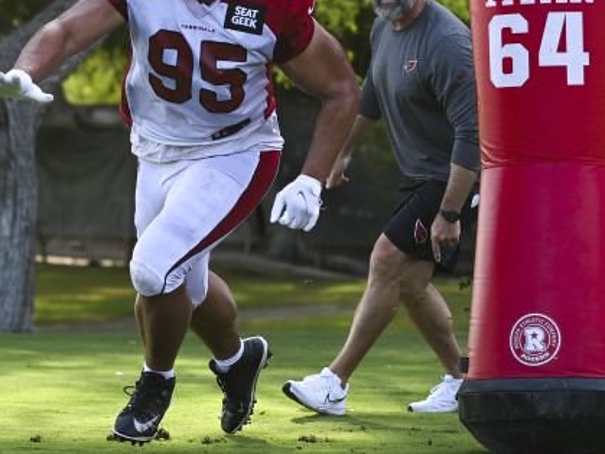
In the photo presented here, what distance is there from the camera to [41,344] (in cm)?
2827

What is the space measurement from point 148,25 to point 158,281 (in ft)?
3.13

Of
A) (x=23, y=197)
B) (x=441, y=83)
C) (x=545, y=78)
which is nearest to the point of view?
(x=545, y=78)

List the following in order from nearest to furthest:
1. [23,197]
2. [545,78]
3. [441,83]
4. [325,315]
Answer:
[545,78], [441,83], [23,197], [325,315]

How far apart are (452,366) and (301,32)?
354 cm

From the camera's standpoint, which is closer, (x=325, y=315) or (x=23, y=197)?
(x=23, y=197)

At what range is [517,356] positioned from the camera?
48.9ft

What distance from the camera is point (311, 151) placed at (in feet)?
55.2

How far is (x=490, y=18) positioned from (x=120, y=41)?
31375 mm

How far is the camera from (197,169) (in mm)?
16135

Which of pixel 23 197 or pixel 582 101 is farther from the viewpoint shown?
pixel 23 197

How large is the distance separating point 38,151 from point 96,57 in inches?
441

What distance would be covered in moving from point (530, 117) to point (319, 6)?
3055cm

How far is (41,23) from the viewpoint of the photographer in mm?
32252

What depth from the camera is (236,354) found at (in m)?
16.9

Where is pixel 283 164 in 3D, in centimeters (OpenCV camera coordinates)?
(-27, -90, 6069)

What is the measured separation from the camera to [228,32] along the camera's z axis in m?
15.8

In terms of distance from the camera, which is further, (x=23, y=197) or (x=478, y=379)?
(x=23, y=197)

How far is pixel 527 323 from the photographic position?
1491 centimetres

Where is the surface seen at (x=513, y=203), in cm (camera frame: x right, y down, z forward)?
(75, -8, 1503)

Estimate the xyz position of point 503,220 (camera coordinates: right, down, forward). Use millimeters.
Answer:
(714, -23, 15099)

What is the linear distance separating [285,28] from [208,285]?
4.25ft

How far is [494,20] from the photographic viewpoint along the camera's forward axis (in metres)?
14.9
